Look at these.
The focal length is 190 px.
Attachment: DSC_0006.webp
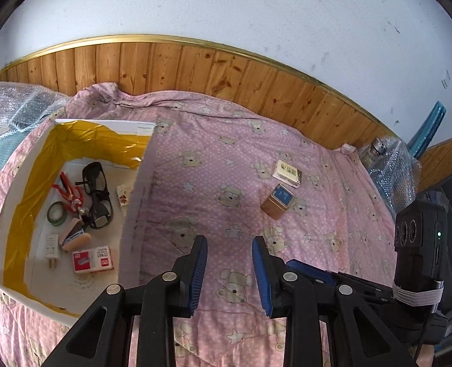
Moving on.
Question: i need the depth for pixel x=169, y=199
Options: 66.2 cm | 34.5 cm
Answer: 34.5 cm

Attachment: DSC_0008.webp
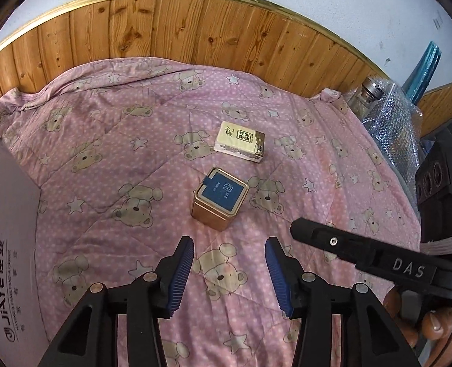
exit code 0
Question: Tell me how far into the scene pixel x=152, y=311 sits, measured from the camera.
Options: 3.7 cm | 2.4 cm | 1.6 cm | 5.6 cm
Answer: 5.6 cm

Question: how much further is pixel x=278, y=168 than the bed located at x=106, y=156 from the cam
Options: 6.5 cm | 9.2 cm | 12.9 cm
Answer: 6.5 cm

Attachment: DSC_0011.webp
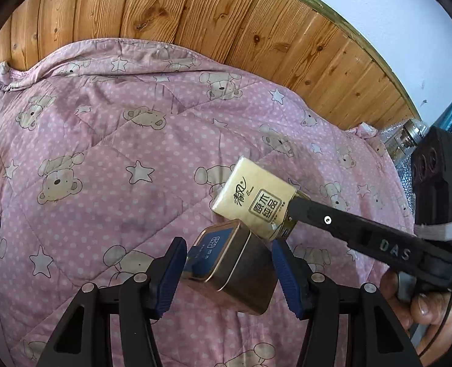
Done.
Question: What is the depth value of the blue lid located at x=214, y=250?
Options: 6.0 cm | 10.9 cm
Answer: 10.9 cm

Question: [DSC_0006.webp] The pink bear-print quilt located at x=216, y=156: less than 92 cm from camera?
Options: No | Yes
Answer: Yes

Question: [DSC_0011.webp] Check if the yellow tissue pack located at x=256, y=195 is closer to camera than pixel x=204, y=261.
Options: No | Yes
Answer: No

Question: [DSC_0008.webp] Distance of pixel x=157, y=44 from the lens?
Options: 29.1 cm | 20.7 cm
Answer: 29.1 cm

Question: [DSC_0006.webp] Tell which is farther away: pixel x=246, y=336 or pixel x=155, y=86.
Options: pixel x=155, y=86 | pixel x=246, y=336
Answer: pixel x=155, y=86

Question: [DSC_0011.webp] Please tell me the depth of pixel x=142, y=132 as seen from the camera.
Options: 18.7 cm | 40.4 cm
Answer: 18.7 cm

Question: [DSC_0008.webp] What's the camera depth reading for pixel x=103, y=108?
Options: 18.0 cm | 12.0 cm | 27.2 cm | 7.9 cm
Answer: 27.2 cm

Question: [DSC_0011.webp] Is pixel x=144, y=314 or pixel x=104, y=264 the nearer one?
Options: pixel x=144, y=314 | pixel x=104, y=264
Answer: pixel x=144, y=314

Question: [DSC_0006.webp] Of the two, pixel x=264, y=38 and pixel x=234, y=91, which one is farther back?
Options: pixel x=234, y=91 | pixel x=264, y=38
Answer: pixel x=234, y=91

